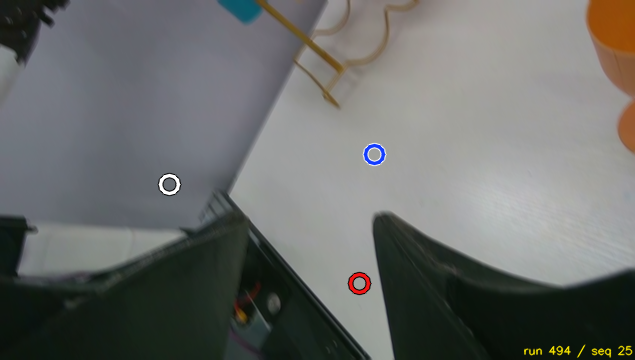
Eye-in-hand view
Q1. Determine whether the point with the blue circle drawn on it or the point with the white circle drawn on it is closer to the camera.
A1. The point with the blue circle drawn on it

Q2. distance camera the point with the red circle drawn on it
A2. About 43.9 centimetres

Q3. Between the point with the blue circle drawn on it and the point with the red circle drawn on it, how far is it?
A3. About 18.7 centimetres

